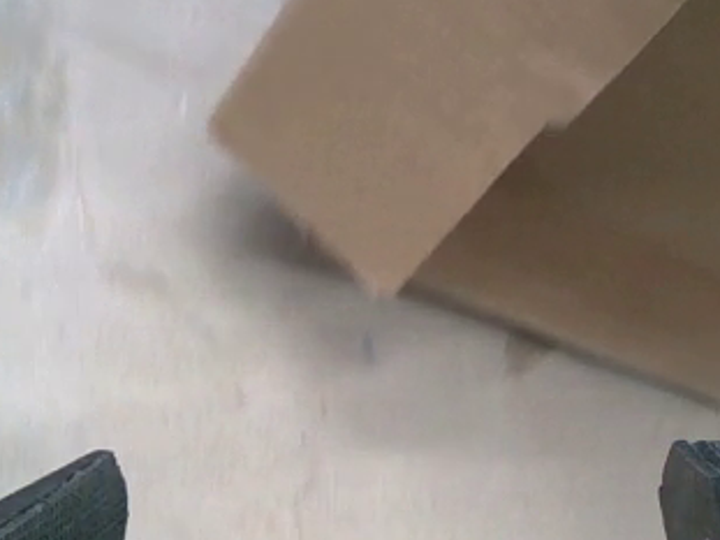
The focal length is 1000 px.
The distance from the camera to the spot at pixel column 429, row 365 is 305 mm.
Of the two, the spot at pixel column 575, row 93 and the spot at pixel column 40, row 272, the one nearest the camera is the spot at pixel column 575, row 93.
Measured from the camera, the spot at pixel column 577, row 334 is 328 mm away.
